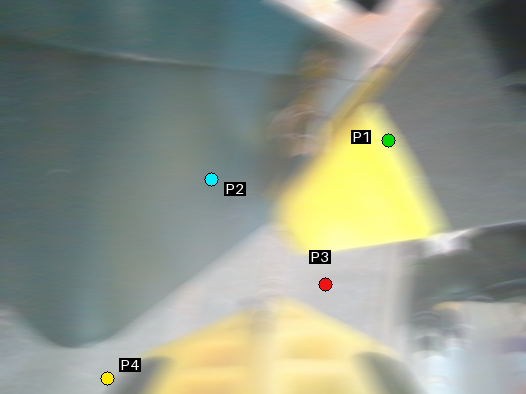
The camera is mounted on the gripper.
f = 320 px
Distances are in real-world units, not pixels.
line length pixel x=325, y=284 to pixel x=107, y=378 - 0.198 m
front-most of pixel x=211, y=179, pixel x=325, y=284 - pixel x=211, y=179
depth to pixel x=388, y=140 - 0.073 m
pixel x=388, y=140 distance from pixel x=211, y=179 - 0.042 m
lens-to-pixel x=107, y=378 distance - 0.145 m
